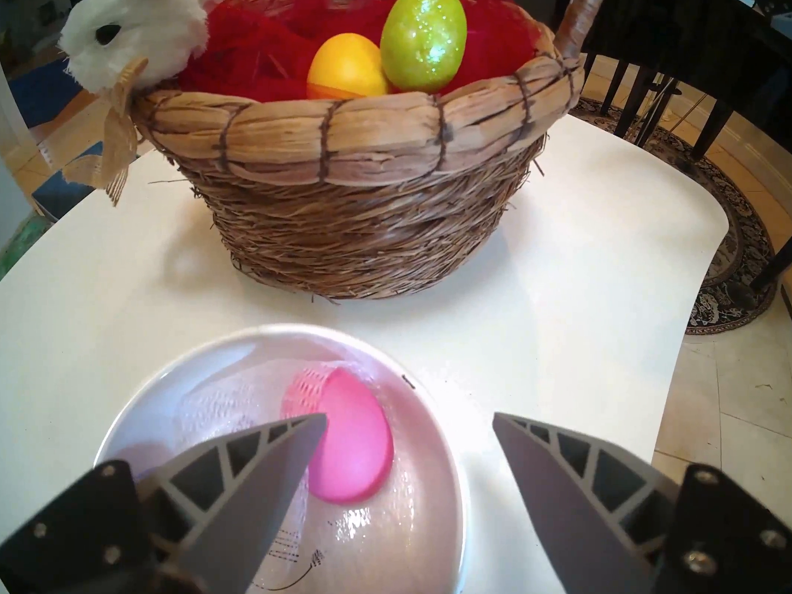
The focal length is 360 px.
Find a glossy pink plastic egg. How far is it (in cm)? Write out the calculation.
Position in the image: (353, 452)
Endpoints: (314, 366), (365, 499)
Apparent size = sqrt((365 - 314)^2 + (499 - 366)^2) = 142 px
Real size ≈ 5.5 cm
Distance from the camera = focal length * real size / apparent size = 360 * 5.5 / 142 = 13.9 cm
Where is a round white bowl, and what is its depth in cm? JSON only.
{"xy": [443, 557], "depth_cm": 11.0}
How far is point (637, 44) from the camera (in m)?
0.781
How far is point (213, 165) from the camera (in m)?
0.124
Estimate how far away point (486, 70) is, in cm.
16.8
